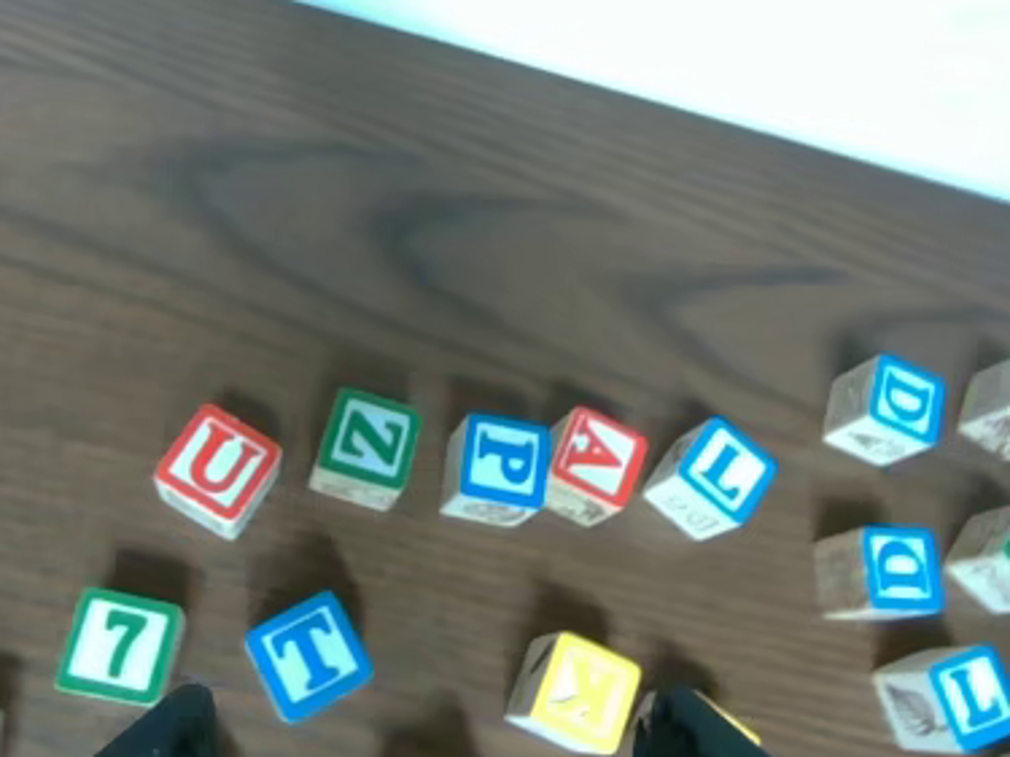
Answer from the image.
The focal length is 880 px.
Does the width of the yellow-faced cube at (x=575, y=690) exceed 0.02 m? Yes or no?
yes

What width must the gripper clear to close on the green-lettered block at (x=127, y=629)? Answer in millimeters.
Somewhere near 30 mm.

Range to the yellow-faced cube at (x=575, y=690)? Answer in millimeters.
Somewhere near 279 mm.

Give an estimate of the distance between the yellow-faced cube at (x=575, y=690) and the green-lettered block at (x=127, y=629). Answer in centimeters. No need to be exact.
approx 14 cm

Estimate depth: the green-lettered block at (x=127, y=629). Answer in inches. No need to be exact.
Roughly 10 in.

